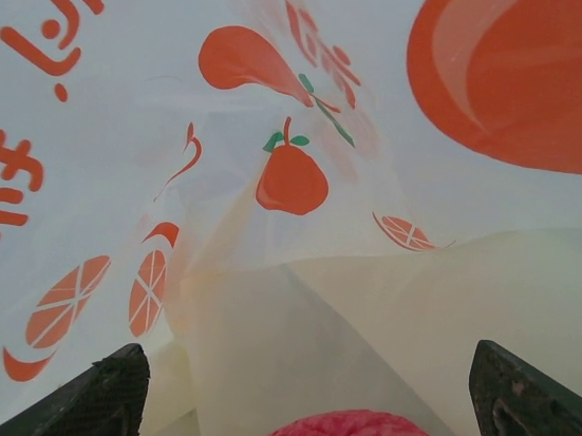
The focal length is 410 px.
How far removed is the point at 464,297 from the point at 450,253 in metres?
0.034

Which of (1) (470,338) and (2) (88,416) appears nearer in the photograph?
(2) (88,416)

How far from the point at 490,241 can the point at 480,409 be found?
16.7 cm

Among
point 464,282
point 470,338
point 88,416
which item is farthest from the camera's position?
point 464,282

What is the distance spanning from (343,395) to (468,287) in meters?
0.086

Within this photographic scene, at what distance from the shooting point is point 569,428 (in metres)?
0.059

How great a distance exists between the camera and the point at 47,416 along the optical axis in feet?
0.208

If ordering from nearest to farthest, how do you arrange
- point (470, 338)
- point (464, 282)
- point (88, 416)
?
point (88, 416) < point (470, 338) < point (464, 282)

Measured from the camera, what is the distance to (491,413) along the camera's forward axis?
0.083m

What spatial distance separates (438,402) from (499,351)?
11.2 cm

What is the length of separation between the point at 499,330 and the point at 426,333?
3.4 cm

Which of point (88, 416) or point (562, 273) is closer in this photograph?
point (88, 416)

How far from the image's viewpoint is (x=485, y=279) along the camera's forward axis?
0.714 feet

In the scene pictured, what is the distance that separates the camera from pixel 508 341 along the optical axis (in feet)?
0.613

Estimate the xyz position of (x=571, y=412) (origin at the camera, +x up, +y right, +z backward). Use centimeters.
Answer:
(-2.9, 4.2, -6.1)

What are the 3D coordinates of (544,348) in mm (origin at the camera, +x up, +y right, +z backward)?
(-58, 111, -178)

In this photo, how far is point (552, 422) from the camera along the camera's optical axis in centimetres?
6.3

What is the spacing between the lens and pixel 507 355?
0.266 ft

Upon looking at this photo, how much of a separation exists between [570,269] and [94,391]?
0.217 m

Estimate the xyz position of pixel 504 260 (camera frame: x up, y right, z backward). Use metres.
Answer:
(-0.023, 0.117, -0.223)

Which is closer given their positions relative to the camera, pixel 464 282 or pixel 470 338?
pixel 470 338

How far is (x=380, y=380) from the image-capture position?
198 mm

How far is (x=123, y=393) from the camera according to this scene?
84 millimetres
